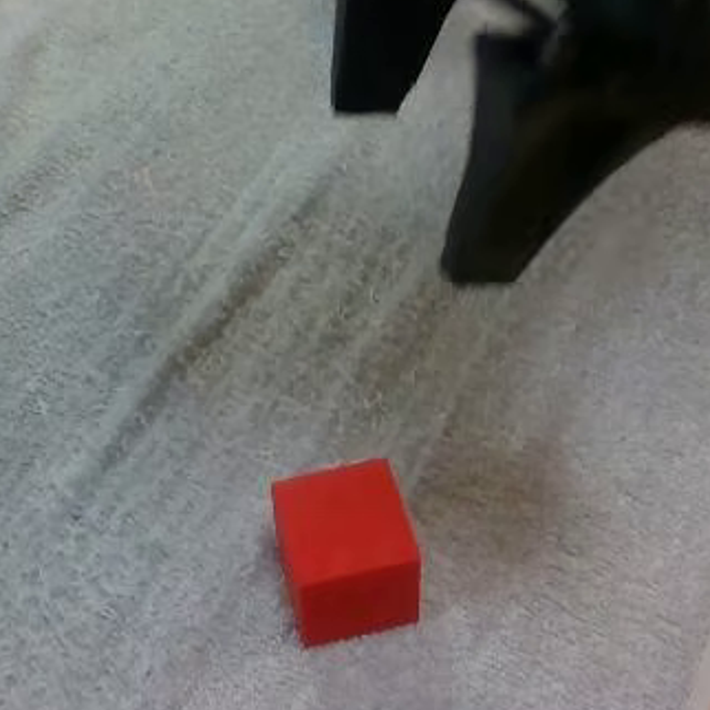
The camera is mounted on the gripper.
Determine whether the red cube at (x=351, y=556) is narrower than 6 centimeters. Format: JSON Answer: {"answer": true}
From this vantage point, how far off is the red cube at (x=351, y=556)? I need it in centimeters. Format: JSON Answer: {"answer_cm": 39.5}
